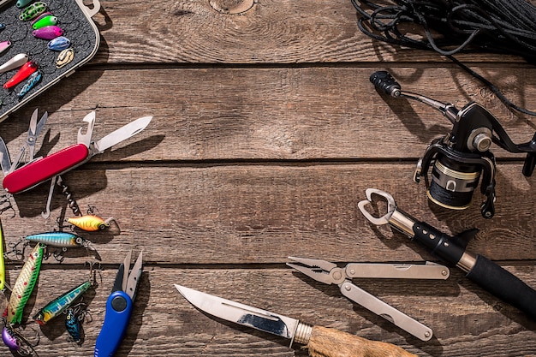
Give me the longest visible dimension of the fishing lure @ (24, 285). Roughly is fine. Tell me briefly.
About 3 inches.
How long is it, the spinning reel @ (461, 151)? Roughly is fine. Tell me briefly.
close to 6 inches
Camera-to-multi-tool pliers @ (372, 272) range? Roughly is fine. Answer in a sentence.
It's about 30 inches away.
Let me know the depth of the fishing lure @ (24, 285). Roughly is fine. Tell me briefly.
Somewhere near 30 inches.
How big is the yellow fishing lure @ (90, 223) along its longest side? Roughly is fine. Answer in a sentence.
I'd put the yellow fishing lure @ (90, 223) at 2 inches.
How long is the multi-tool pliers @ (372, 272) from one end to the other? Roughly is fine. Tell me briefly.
Probably 6 inches.
